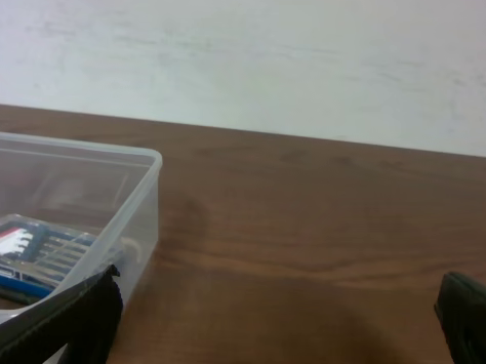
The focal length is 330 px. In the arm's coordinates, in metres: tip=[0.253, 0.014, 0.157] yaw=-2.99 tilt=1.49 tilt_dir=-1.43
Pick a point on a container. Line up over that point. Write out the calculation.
Container: at (77, 185)
Spot straight below the gripper: below the image
Error right in the image ≈ -0.195 m
Error up in the image ≈ 0.222 m
Image right, in the arm's axes = (cos(yaw), sin(yaw)) = (cos(-2.99), sin(-2.99)) = (-0.989, -0.151)
Image up, in the arm's axes = (-sin(yaw), cos(yaw)) = (0.151, -0.989)
Move = error right * image right + error up * image up = -0.195 * (-0.989, -0.151) + 0.222 * (0.151, -0.989) = (0.226, -0.190) m
New position = tip + move = (0.253, 0.014) + (0.226, -0.190) = (0.479, -0.176) m
Distance to move = sqrt(0.226^2 + (-0.190)^2) = 0.295 m
Lined up before moving (within 0.02 m)? 0.295 >= 0.02, so no
